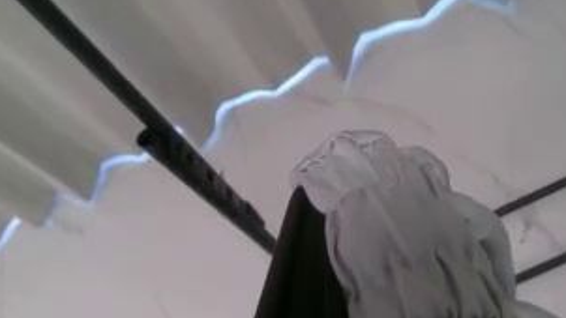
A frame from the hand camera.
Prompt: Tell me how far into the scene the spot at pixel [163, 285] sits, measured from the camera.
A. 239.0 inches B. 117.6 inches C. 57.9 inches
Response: C.

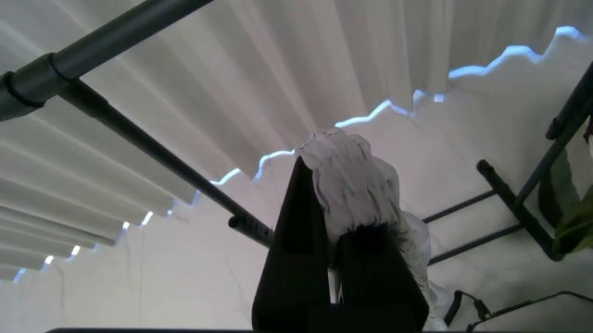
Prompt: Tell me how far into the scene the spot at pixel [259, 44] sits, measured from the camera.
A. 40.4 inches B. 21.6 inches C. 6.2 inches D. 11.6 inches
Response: A.

